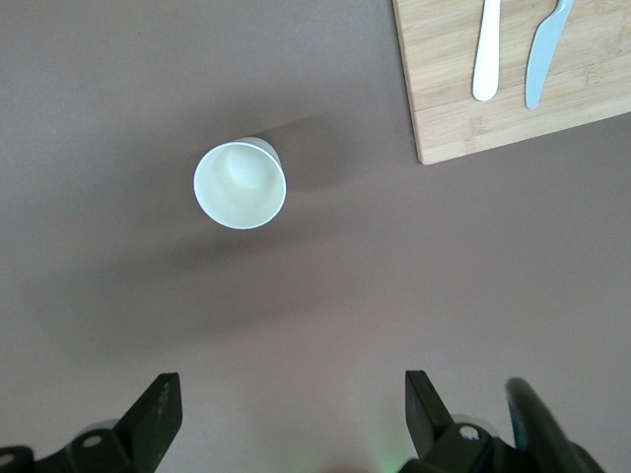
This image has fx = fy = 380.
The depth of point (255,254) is 437 mm.
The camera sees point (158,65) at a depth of 352 mm.
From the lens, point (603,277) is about 465 mm away.
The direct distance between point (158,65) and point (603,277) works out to 554 mm.
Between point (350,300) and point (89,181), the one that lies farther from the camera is point (350,300).
